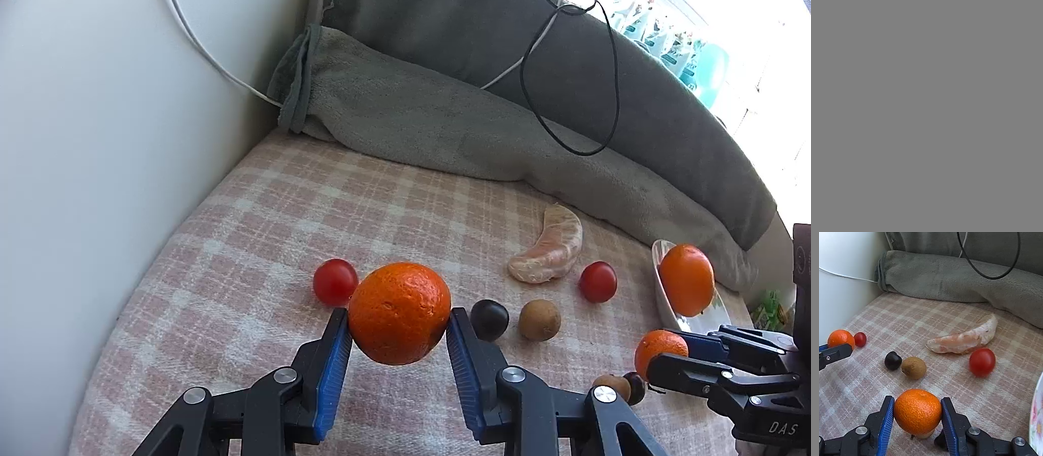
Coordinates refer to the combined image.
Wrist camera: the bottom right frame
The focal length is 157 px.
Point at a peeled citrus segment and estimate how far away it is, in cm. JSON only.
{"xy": [963, 342], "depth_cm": 18.6}
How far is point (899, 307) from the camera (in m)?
0.304
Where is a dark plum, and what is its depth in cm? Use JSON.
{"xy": [892, 360], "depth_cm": 20.6}
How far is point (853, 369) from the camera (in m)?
0.234
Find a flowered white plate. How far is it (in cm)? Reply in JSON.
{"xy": [1042, 404], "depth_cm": 10.7}
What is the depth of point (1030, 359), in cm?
16.4
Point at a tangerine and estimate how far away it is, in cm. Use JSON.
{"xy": [918, 414], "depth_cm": 10.2}
